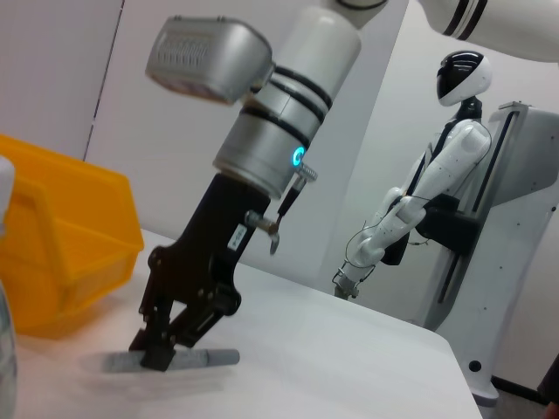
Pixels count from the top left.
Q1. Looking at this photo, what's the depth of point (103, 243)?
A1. about 511 millimetres

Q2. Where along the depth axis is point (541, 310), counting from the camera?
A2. about 2579 millimetres

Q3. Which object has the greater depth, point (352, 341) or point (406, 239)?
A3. point (406, 239)

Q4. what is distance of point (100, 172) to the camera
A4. about 505 millimetres

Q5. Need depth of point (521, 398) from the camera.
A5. about 2667 millimetres

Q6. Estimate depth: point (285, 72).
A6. about 391 millimetres

